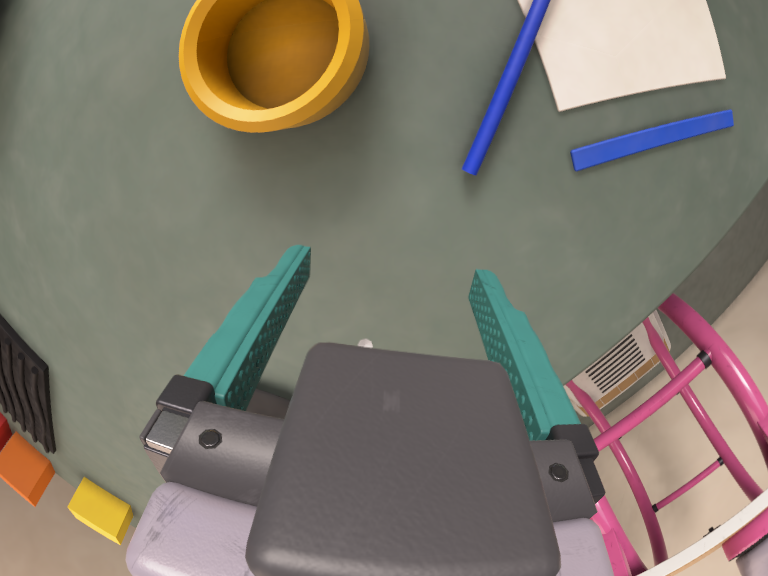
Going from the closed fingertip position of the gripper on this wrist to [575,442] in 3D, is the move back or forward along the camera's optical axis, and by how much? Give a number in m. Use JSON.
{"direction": "back", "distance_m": 0.097}

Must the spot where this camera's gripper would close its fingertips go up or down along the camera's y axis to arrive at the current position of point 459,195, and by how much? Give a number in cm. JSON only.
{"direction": "up", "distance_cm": 6.3}

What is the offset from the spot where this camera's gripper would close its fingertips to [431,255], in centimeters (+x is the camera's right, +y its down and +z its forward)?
(3.5, -1.9, 10.7)

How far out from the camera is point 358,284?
29.0 centimetres

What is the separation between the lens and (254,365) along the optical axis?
0.315 ft

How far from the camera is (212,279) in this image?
0.955ft

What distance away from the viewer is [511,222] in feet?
0.849

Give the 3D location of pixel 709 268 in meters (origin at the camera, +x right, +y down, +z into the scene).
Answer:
(1.506, -0.090, 1.076)

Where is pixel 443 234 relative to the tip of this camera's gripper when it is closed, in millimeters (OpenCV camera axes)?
(43, -35, 98)

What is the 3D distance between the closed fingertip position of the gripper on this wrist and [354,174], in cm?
11.1

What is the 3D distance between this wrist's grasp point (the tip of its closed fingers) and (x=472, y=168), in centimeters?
11.2

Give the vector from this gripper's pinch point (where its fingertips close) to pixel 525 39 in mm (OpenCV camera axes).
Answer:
(93, -163, 9)

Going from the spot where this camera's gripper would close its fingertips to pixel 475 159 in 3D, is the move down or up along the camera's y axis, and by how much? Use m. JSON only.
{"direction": "up", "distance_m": 0.082}

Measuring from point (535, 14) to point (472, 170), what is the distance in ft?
0.423

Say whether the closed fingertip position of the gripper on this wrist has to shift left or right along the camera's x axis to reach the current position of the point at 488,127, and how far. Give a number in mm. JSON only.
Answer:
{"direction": "right", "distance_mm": 68}

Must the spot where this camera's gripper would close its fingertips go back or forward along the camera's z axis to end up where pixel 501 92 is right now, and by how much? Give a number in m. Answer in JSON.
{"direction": "forward", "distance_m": 0.031}

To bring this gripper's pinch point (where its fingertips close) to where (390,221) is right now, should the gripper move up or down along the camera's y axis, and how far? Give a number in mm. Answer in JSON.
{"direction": "up", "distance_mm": 44}

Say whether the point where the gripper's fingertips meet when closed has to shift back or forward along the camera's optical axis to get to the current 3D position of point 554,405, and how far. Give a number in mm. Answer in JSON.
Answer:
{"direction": "back", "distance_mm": 83}
